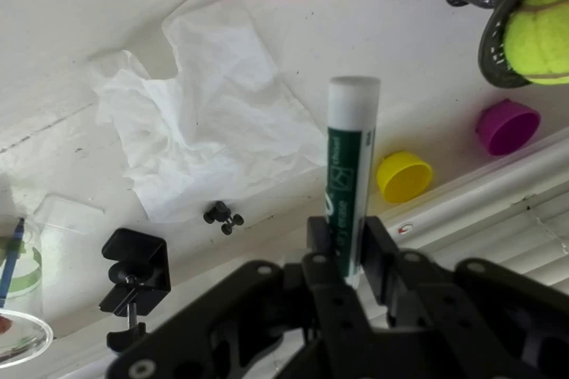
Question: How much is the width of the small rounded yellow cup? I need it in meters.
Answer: 0.058 m

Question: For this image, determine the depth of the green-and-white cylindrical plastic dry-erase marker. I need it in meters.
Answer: The camera is 0.136 m from the green-and-white cylindrical plastic dry-erase marker.

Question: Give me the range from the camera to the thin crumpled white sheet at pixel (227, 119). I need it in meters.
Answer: 0.339 m.

